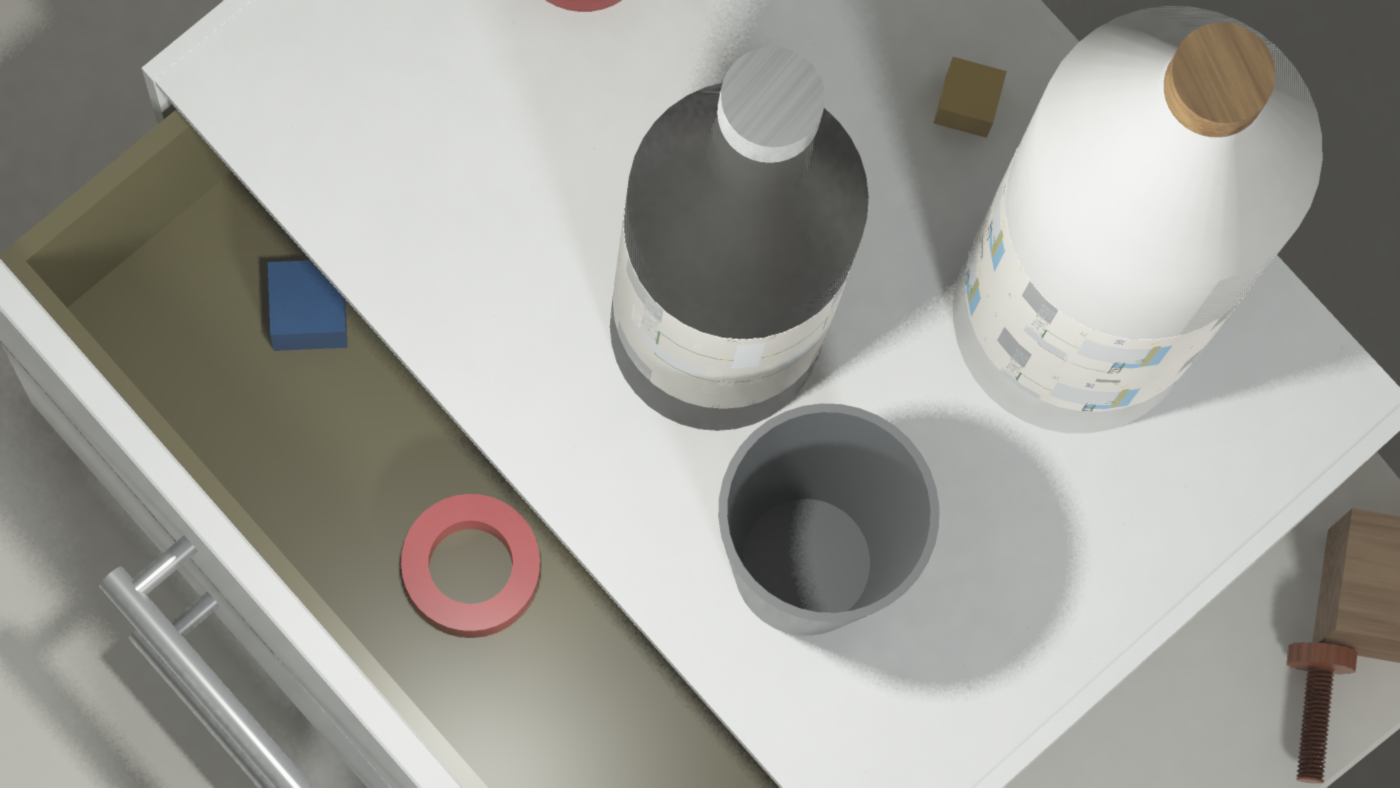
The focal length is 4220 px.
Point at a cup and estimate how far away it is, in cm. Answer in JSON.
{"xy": [826, 517], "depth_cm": 149.0}
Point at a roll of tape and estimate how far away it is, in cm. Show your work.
Location: (451, 522)
Endpoints: (470, 494), (470, 637)
Apparent size = 637 - 494 = 143 px
Real size: about 5.5 cm
Depth = focal length * real size / apparent size = 4220 * 5.5 / 143 = 162.3 cm
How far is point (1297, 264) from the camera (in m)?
2.457
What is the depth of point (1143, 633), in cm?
149.2
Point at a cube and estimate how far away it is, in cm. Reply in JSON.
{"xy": [304, 308], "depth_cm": 160.2}
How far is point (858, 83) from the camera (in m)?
1.527
